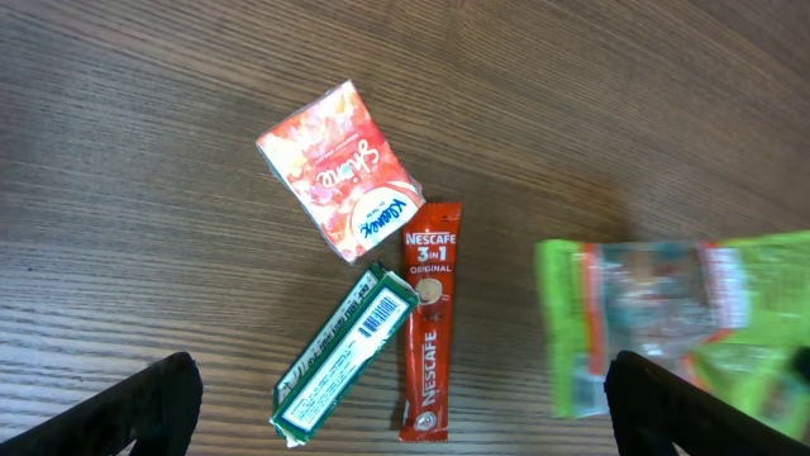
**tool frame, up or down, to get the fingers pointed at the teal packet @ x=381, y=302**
It's down in the gripper's frame.

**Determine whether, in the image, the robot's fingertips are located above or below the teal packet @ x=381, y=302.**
In the image, the robot's fingertips are below the teal packet @ x=381, y=302.

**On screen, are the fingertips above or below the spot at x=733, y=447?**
In the picture, the fingertips are above the spot at x=733, y=447.

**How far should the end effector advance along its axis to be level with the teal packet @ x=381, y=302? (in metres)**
0.101 metres from the fingertips.

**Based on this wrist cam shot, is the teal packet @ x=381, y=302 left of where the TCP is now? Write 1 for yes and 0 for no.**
1

